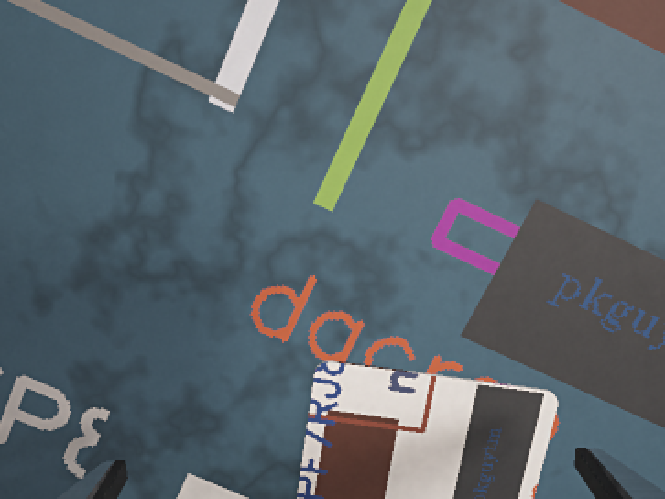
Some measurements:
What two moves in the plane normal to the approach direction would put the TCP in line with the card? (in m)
Right by 0.016 metres, down by 0.019 metres
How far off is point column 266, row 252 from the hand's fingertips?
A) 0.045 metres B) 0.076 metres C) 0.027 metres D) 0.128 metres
A) 0.045 metres
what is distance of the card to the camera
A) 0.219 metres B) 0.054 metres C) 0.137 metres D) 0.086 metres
C) 0.137 metres
